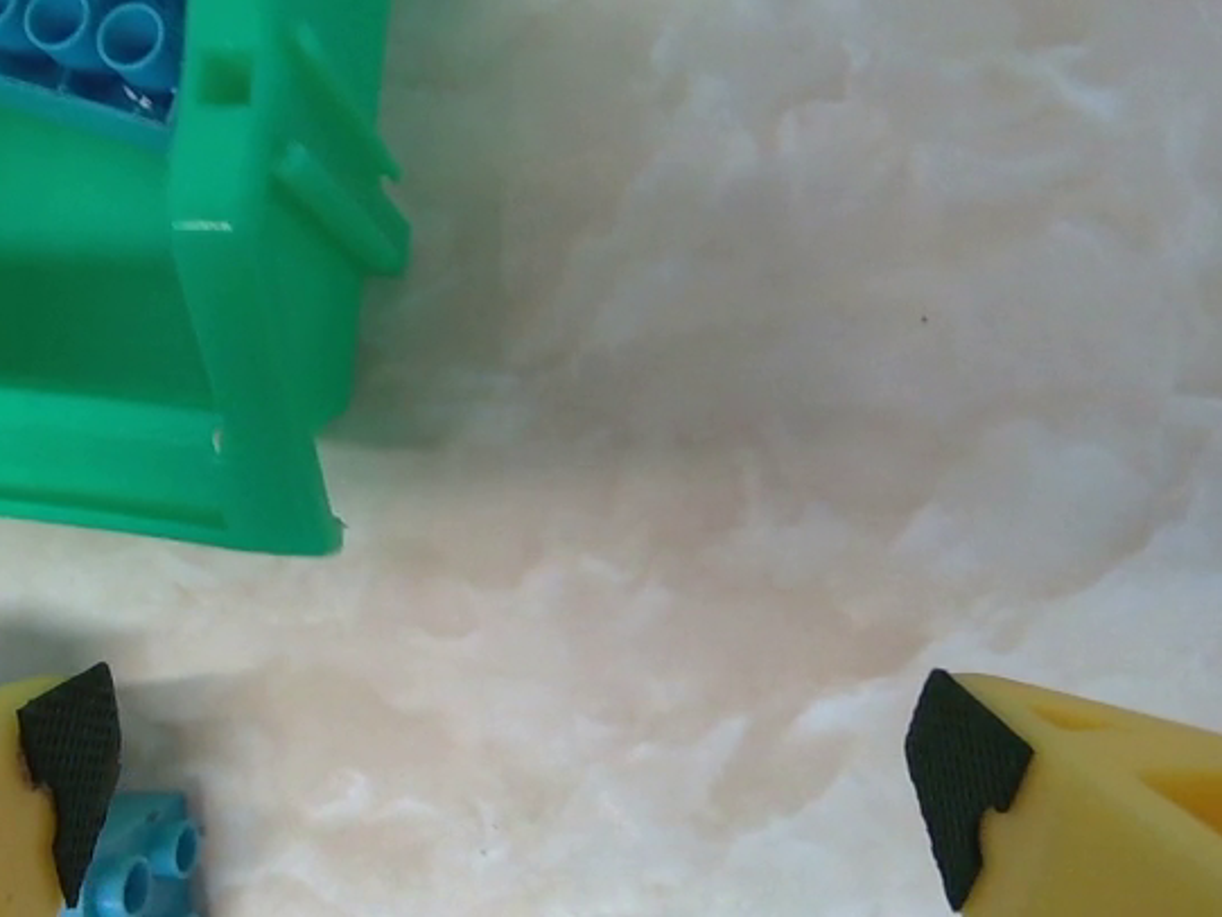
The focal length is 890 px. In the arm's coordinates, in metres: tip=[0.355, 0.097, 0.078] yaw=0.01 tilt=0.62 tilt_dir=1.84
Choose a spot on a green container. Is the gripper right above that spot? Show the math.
Green container: pixel (44, 319)
Spot straight below the gripper: (576, 635)
Gap right in the image: about -0.108 m
Gap up in the image: about 0.062 m
Image right, in the arm's axes = (cos(yaw), sin(yaw)) = (cos(0.01), sin(0.01)) = (1.000, 0.010)
Image up, in the arm's axes = (-sin(yaw), cos(yaw)) = (-0.010, 1.000)
Move = gap right * image right + gap up * image up = -0.108 * (1.000, 0.010) + 0.062 * (-0.010, 1.000) = (-0.109, 0.061) m
Target = tip + move = (0.355, 0.097) + (-0.109, 0.061) = (0.246, 0.158) m
Length of the move = sqrt((-0.109)^2 + 0.061^2) = 0.125 m
Lined up (within 0.02 m)? 0.125 >= 0.02, so no
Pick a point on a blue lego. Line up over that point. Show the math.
Blue lego: pixel (59, 25)
Spot straight below the gripper: (576, 635)
Gap right in the image: about -0.100 m
Gap up in the image: about 0.119 m
Image right, in the arm's axes = (cos(yaw), sin(yaw)) = (cos(0.01), sin(0.01)) = (1.000, 0.010)
Image up, in the arm's axes = (-sin(yaw), cos(yaw)) = (-0.010, 1.000)
Move = gap right * image right + gap up * image up = -0.100 * (1.000, 0.010) + 0.119 * (-0.010, 1.000) = (-0.101, 0.118) m
Target = tip + move = (0.355, 0.097) + (-0.101, 0.118) = (0.254, 0.215) m
Length of the move = sqrt((-0.101)^2 + 0.118^2) = 0.155 m
Already lined up (within 0.02 m)? 0.155 >= 0.02, so no
